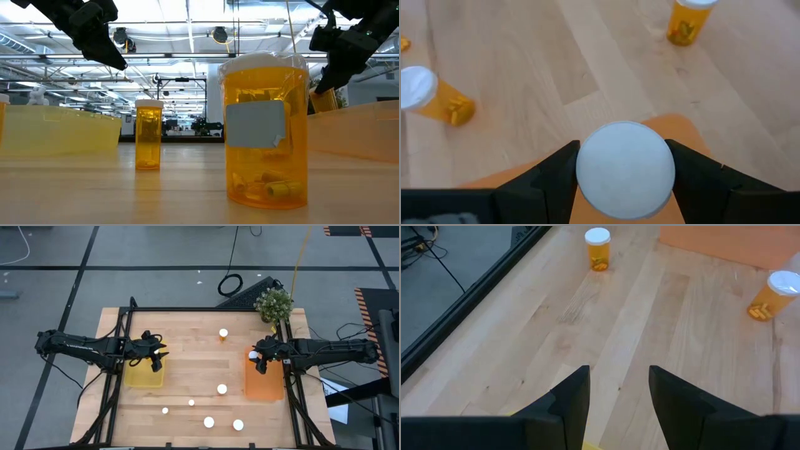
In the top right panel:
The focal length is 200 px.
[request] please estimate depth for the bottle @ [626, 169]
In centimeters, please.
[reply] About 8.8 centimeters from the camera.
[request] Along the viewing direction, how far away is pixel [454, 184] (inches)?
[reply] Somewhere near 8.4 inches.
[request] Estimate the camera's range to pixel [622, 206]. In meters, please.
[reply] That's 0.082 meters.
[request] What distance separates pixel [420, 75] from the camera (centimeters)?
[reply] The camera is 18.8 centimeters from pixel [420, 75].
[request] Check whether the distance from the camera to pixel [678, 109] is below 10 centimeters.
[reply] No
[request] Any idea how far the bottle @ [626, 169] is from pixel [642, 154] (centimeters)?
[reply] My estimate is 1.0 centimeters.
